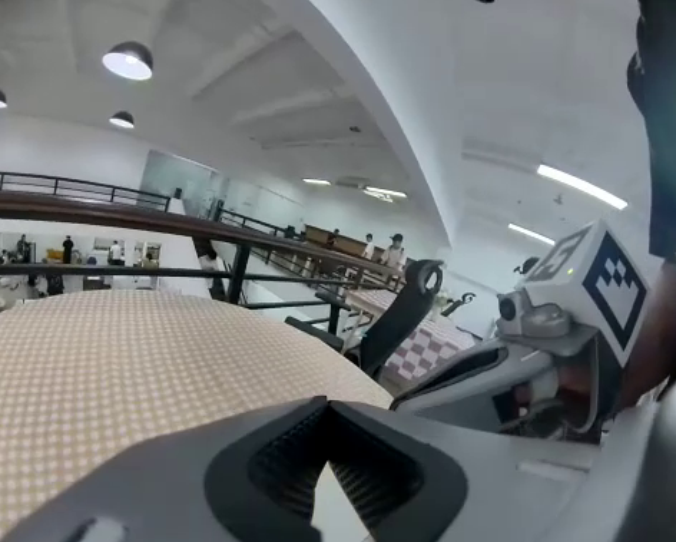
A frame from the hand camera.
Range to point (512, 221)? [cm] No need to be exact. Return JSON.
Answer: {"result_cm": 531}
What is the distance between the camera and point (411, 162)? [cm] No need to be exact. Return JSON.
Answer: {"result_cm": 235}
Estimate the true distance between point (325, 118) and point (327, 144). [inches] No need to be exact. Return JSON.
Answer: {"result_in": 44}
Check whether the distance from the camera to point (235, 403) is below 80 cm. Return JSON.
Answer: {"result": true}
